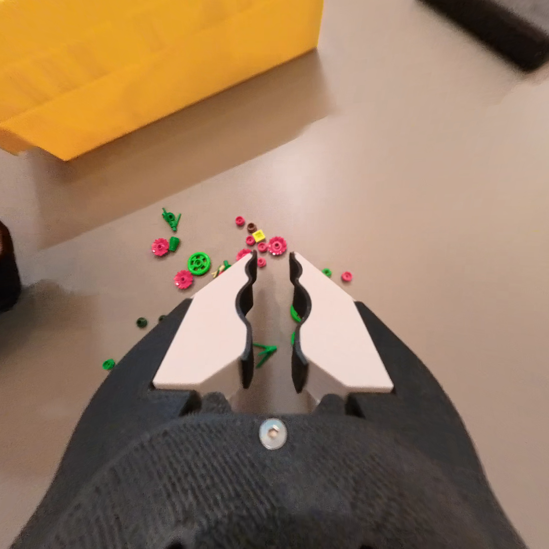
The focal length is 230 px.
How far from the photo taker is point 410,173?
0.18 metres

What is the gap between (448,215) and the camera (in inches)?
6.77

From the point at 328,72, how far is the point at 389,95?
0.06 metres

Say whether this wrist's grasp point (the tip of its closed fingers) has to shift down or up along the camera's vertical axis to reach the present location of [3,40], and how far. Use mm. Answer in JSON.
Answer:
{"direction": "up", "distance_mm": 122}

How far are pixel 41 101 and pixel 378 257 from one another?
27.5cm

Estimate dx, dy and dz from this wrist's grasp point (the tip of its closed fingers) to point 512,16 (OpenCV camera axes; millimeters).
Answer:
(181, -181, 22)

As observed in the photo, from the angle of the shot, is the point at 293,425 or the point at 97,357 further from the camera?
the point at 97,357

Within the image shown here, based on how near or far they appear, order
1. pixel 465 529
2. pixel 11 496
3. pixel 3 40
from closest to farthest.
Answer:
pixel 465 529 < pixel 3 40 < pixel 11 496

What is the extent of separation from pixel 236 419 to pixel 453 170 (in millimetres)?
225

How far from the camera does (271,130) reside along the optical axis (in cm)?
20.5

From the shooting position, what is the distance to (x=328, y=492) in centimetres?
4.2

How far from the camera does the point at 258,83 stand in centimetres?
21.7

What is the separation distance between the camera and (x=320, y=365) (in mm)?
68

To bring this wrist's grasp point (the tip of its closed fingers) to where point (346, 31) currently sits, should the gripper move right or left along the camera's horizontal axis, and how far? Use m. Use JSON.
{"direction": "right", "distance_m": 0.068}

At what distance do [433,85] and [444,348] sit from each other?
215 millimetres

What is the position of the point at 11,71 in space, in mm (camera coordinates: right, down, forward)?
(-170, -131, 149)

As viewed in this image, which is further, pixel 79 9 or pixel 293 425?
pixel 79 9

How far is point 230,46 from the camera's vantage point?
0.607ft

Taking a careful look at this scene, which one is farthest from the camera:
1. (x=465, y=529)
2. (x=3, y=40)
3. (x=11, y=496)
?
(x=11, y=496)

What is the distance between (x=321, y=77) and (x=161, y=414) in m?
0.27

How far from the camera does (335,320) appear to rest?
0.08m

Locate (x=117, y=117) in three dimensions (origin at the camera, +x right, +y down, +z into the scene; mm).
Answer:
(-138, -139, 203)

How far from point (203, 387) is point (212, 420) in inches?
0.49

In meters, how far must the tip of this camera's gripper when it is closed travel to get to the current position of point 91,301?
0.16

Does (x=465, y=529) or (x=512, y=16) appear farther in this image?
(x=512, y=16)

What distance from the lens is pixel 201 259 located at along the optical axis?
0.603 feet

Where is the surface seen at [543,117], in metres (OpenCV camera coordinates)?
(0.208, -0.121, 0.178)
